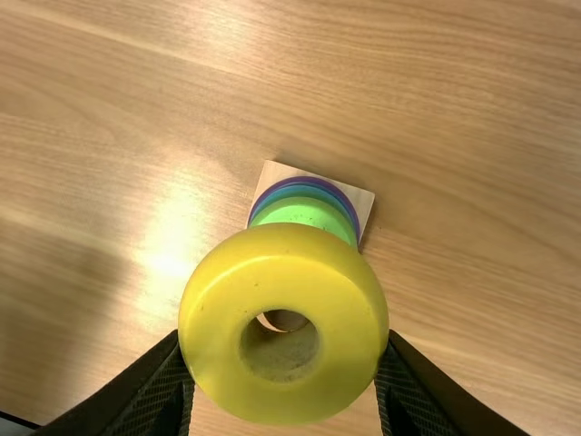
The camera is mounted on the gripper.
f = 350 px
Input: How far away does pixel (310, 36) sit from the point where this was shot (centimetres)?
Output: 26
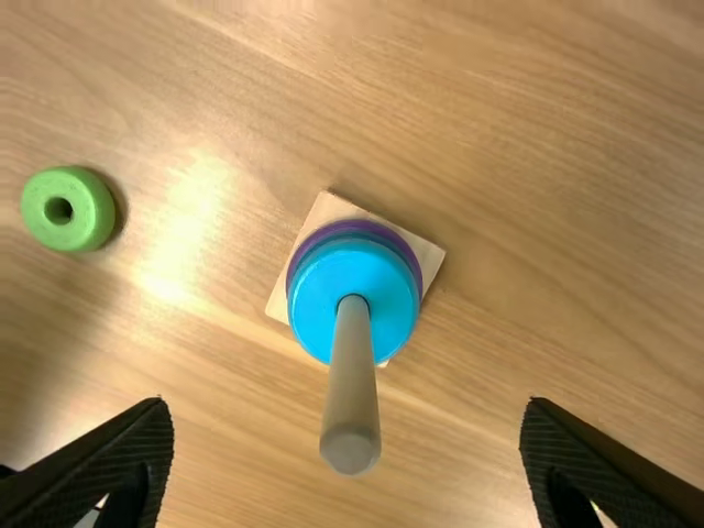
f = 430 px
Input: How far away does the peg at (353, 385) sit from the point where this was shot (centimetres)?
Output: 11
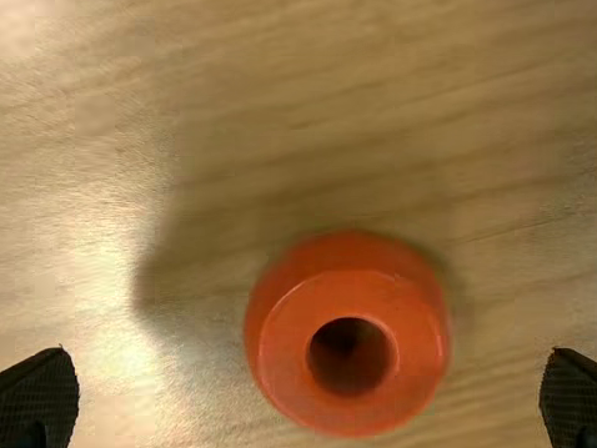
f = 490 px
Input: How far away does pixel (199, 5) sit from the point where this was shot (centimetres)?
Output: 10
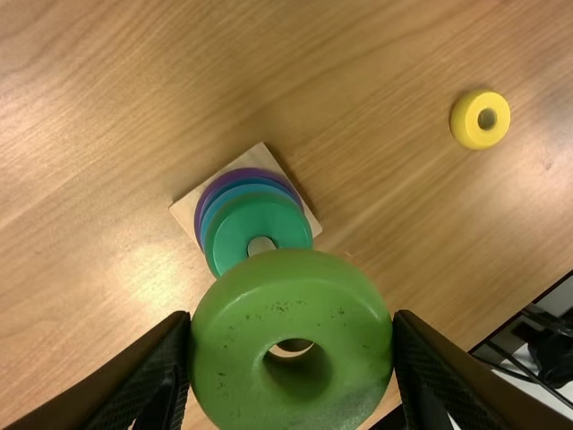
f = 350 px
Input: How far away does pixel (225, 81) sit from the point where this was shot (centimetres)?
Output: 26
